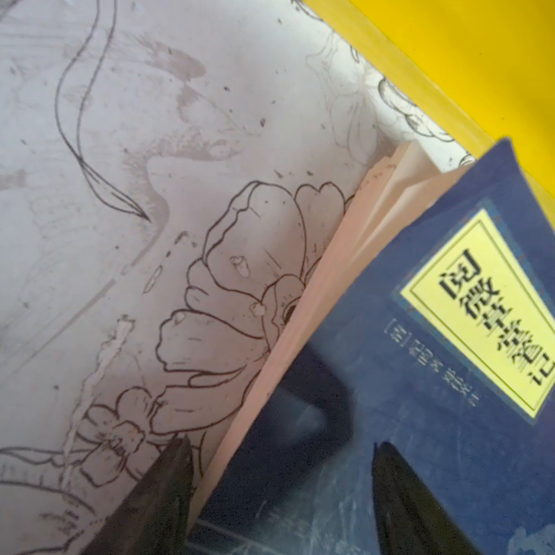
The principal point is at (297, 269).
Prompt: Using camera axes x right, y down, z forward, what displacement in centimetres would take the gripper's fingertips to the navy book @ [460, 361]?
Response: (6.5, -1.9, 2.7)

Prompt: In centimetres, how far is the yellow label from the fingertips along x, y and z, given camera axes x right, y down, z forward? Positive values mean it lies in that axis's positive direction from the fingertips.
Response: (6.7, -4.3, 2.5)

